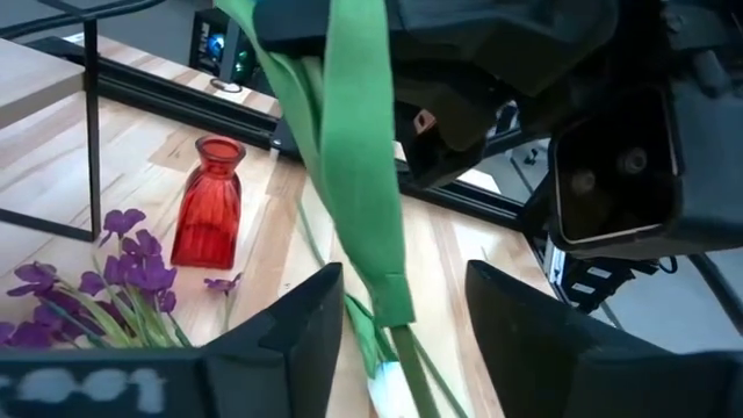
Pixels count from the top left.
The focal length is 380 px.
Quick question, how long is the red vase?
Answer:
0.115 m
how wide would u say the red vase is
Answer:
0.046 m
